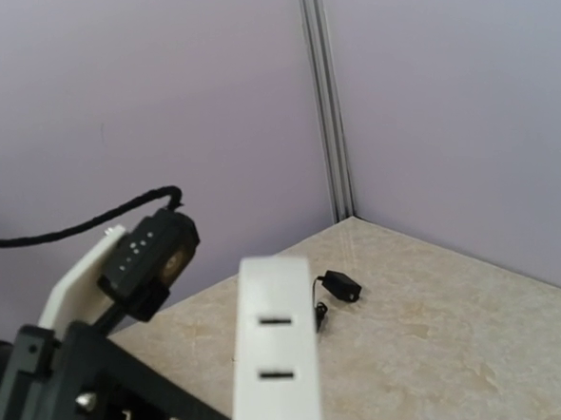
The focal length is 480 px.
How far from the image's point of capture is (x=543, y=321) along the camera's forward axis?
56.9 cm

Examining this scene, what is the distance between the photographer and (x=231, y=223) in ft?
2.817

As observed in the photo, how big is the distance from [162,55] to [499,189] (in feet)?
1.776

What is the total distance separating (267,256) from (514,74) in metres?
0.542

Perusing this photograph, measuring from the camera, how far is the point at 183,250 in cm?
24.0

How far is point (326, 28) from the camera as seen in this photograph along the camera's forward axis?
84.2 centimetres

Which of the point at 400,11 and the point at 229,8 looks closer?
the point at 400,11

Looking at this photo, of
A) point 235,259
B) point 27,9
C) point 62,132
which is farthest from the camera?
point 235,259

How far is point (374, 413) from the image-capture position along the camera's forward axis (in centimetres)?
49.5

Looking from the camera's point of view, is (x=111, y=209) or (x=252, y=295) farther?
(x=111, y=209)

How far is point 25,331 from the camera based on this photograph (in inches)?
6.59

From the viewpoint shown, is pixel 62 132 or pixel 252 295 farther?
pixel 62 132

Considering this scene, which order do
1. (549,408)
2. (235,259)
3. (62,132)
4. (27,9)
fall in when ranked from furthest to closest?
(235,259), (62,132), (27,9), (549,408)

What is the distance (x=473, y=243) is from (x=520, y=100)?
0.251 metres

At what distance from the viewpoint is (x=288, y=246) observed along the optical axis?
3.110 feet

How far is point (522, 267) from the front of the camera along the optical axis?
675mm

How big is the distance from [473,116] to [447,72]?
0.074 m

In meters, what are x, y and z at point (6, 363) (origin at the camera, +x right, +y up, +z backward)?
(-0.119, -0.067, -0.189)

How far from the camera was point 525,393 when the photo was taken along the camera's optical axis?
47.3cm

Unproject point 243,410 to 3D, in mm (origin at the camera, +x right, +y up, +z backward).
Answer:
(-7, -37, -84)

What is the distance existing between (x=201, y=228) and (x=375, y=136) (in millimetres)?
346

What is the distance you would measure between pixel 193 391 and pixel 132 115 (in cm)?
40.9

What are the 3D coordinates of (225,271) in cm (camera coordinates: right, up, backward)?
(-9.9, -11.1, -87.4)
